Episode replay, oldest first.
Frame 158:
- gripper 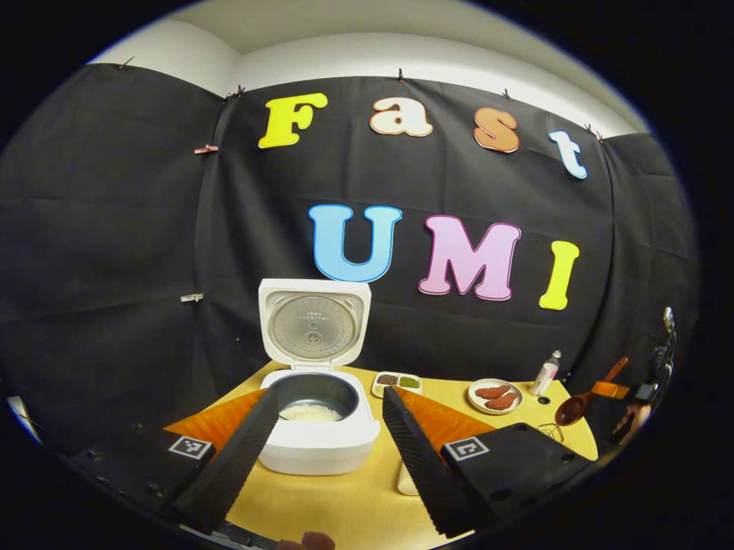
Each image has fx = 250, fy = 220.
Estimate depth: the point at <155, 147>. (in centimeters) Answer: 52.8 cm
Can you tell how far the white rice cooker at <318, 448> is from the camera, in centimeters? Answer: 27.2 cm
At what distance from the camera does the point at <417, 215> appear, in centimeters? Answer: 78.9 cm
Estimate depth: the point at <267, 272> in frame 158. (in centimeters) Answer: 86.7 cm
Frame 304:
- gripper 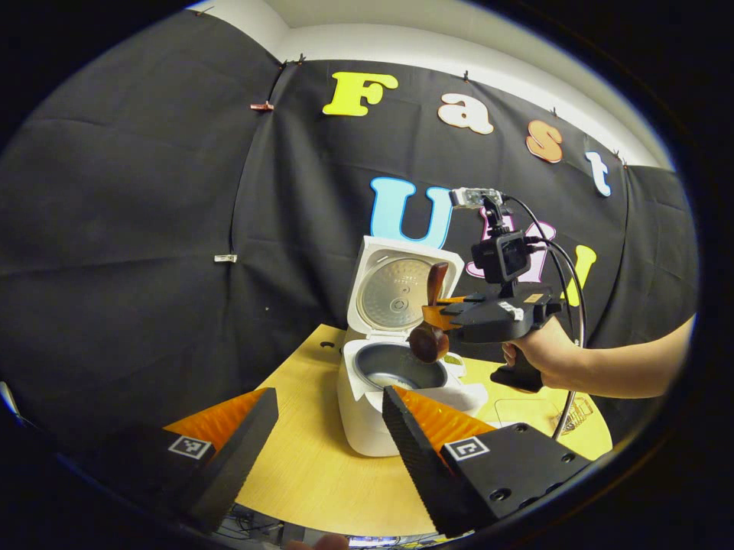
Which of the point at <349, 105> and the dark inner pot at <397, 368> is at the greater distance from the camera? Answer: The point at <349, 105>
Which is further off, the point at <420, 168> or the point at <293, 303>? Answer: The point at <293, 303>
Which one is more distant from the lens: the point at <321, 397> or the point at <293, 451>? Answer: The point at <321, 397>
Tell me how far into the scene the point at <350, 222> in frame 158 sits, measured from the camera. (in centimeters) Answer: 82.1 cm
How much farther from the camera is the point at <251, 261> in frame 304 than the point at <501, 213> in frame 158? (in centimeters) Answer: 13.1 cm
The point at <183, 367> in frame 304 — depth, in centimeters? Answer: 63.6 cm
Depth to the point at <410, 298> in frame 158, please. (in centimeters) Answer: 82.4 cm
